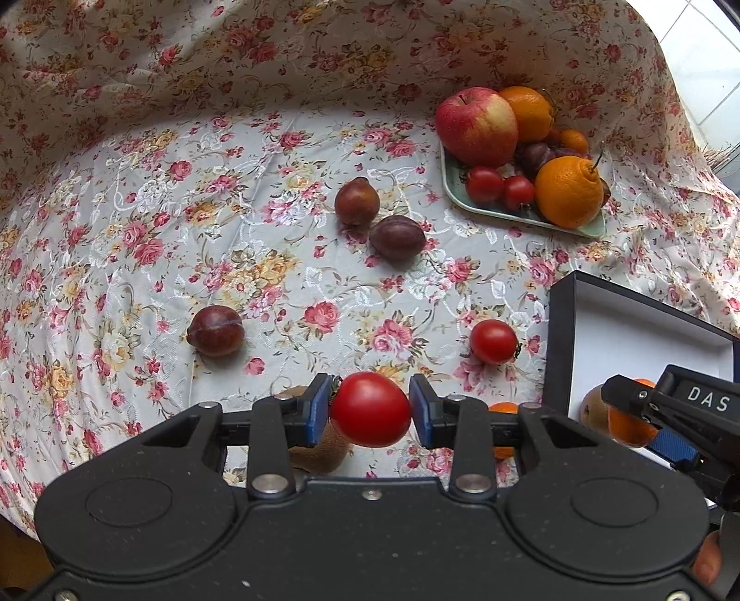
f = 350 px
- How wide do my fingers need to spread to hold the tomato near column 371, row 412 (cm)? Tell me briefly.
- The width of the tomato near column 371, row 412 is 3.2cm.
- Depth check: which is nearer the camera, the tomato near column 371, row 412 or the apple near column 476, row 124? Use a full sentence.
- When the tomato near column 371, row 412 and the apple near column 476, row 124 are compared by distance to the camera, the closer is the tomato.
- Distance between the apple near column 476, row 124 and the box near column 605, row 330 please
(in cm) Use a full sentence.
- A string stretched from the apple near column 476, row 124 to the box near column 605, row 330 would measure 21.8cm.
